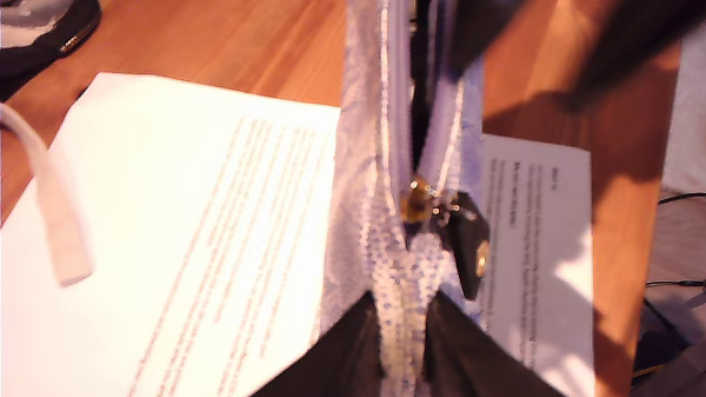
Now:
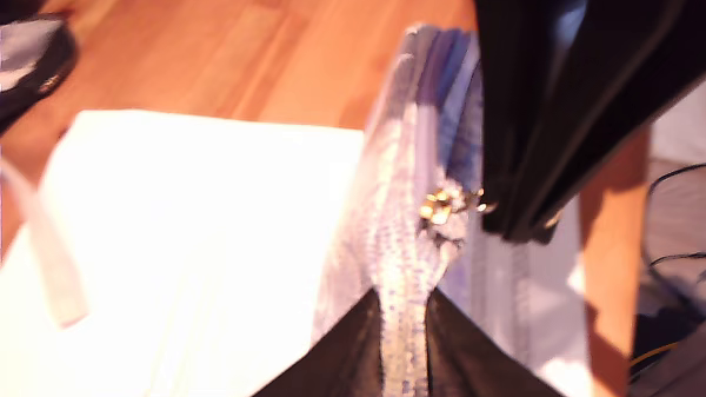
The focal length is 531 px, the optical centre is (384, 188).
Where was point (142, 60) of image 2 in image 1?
[165, 29]
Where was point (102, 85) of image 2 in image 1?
[123, 49]
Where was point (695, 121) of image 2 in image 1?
[692, 152]
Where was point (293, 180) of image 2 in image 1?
[309, 158]
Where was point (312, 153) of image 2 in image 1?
[329, 134]
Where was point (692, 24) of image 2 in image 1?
moved
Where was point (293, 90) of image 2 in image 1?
[314, 70]
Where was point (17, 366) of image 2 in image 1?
[16, 319]
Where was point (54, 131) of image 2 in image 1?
[71, 91]
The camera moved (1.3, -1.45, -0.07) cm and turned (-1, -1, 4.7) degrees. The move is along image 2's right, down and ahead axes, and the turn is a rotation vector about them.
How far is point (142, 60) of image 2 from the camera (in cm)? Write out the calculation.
Match in image 1: (165, 29)
Lens distortion: small
Without the rotation = (165, 29) rotated by (1, 1, -4.7) degrees = (162, 38)
Disparity in y = 38 - 60 = -22 px
Pixels from centre = 38 - 188 = -150 px
Depth = (focal length · move down - pixels from centre · move ahead) / disparity = (531 · (-1.45) - (-150) · (-0.07)) / (-22) = (-769.95 - 10.5) / (-22) = -780.45 / (-22) = 35.5 cm
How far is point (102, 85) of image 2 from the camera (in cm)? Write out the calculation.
Match in image 1: (123, 49)
Lens distortion: small
Without the rotation = (123, 49) rotated by (1, 1, -4.7) degrees = (122, 62)
Disparity in y = 62 - 85 = -23 px
Pixels from centre = 62 - 188 = -126 px
Depth = (focal length · move down - pixels from centre · move ahead) / disparity = (531 · (-1.45) - (-126) · (-0.07)) / (-23) = (-769.95 - 8.82) / (-23) = -778.77 / (-23) = 33.9 cm
